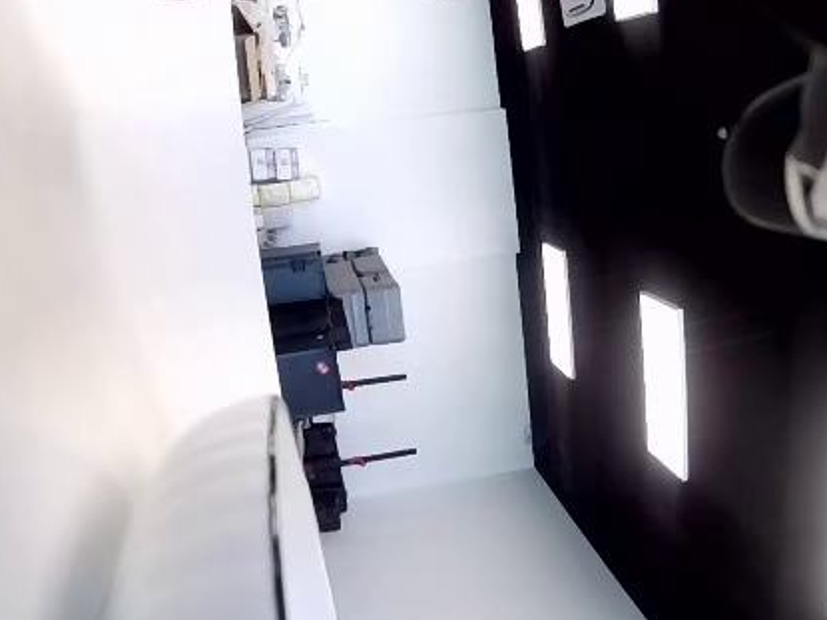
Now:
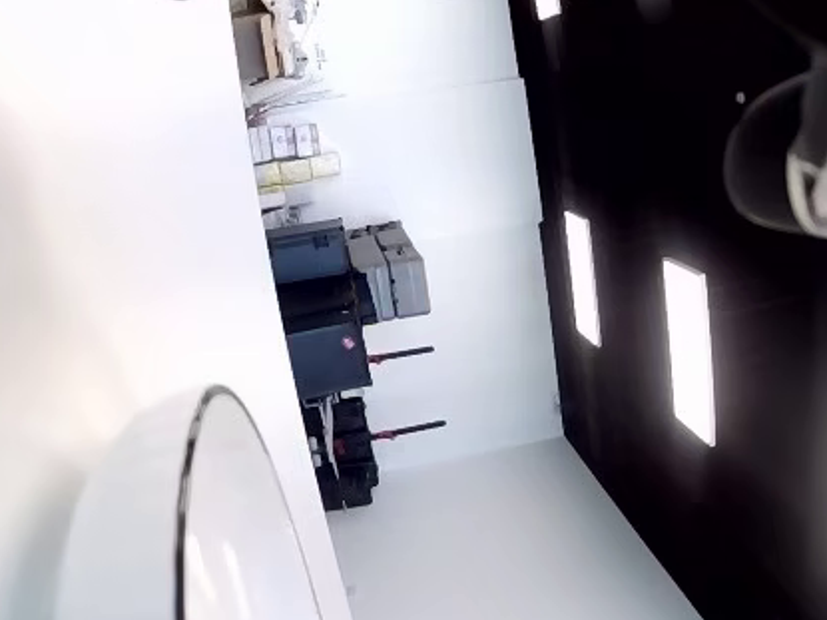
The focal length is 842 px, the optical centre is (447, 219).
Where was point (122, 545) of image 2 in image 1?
[210, 566]
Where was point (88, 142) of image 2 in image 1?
[123, 140]
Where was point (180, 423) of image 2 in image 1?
[255, 437]
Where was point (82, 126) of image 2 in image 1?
[118, 123]
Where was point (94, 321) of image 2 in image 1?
[127, 328]
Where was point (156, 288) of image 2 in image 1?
[177, 298]
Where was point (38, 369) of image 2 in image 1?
[81, 375]
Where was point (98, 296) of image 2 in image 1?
[130, 301]
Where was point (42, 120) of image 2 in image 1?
[85, 111]
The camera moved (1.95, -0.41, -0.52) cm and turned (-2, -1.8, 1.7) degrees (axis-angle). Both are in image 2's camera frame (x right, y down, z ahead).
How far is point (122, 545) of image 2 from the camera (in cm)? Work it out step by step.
Same point in image 1: (210, 566)
Lens distortion: too large to triangulate
Depth ≈ 10.1 cm
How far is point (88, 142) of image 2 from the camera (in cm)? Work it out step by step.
Same point in image 1: (123, 140)
Lens distortion: too large to triangulate
Depth ≈ 21.3 cm
